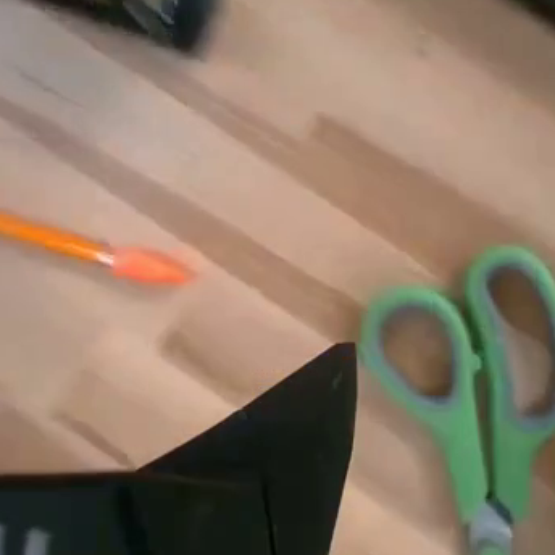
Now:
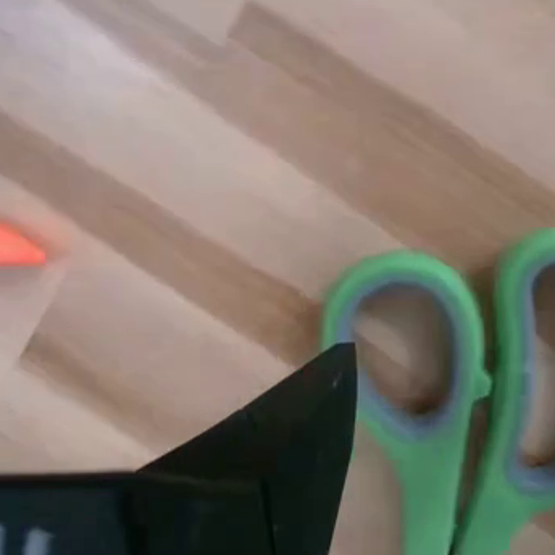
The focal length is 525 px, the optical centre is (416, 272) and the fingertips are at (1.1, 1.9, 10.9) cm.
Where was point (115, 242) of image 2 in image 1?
[227, 266]
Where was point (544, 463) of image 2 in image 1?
[534, 410]
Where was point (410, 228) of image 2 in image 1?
[417, 249]
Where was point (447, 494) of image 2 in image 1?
[474, 448]
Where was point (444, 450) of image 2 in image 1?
[462, 417]
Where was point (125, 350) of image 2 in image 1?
[231, 341]
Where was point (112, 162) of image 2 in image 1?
[229, 213]
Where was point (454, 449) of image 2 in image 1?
[469, 413]
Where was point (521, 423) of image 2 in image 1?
[510, 384]
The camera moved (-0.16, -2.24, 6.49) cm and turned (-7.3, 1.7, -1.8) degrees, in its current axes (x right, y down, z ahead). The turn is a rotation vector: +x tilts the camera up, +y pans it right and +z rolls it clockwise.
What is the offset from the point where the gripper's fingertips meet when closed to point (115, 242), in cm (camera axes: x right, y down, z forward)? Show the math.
Match in image 1: (227, 266)
Lens distortion: small
With the camera's turn undone = (227, 266) rotated by (7.3, -1.7, 1.8) degrees = (208, 192)
Disparity in x = 208 - 115 = 93 px
Pixels from centre = 208 - 416 = -208 px
Depth = (focal length × move right - pixels from centre × move ahead) / disparity = (525 × (-0.16) - (-208) × 6.49) / 93 = (-84 - (-1349.92)) / 93 = 1265.92 / 93 = 13.6 cm
Right of the camera = (x - centre x) × depth / focal length = (115 - 416) × 13.6 / 525 = -7.8 cm
Down from the camera = (y - centre y) × depth / focal length = (242 - 272) × 13.6 / 525 = -0.8 cm
From the fingertips = (right, down, depth) - fingertips = (-7.8, -0.8, 13.6) - (1.1, 1.9, 10.9) = (-8.9, -2.7, 2.7) cm
Would the fingertips close on that exact spot? no
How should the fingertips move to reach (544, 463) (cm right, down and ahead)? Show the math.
Match in image 1: (534, 410)
Lens distortion: small
With the camera's turn undone = (534, 410) rotated by (7.3, -1.7, 1.8) degrees = (512, 343)
Disparity in y = 343 - 463 = -120 px
Pixels from centre = 343 - 272 = 71 px
Depth = (focal length × move down - pixels from centre × move ahead) / disparity = (525 × (-2.24) - 71 × 6.49) / (-120) = (-1176 - 460.79) / (-120) = -1636.79 / (-120) = 13.6 cm
Right of the camera = (x - centre x) × depth / focal length = (544 - 416) × 13.6 / 525 = 3.3 cm
Down from the camera = (y - centre y) × depth / focal length = (463 - 272) × 13.6 / 525 = 4.9 cm
From the fingertips = (right, down, depth) - fingertips = (3.3, 4.9, 13.6) - (1.1, 1.9, 10.9) = (2.2, 3.0, 2.7) cm
Would the fingertips close on that exact spot? no
